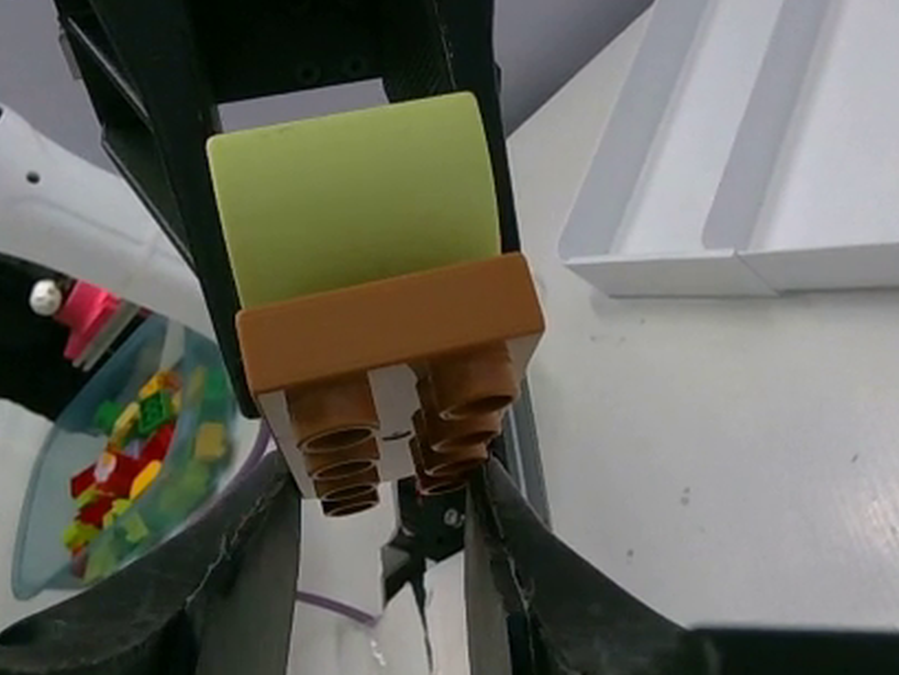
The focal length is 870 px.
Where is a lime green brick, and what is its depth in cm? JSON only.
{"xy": [352, 192], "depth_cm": 9.3}
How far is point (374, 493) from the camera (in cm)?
13.0
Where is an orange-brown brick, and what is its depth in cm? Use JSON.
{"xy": [387, 335], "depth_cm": 8.8}
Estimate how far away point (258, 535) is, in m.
0.110
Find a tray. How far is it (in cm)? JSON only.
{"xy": [840, 104], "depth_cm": 44.8}
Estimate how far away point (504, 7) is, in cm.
68.0
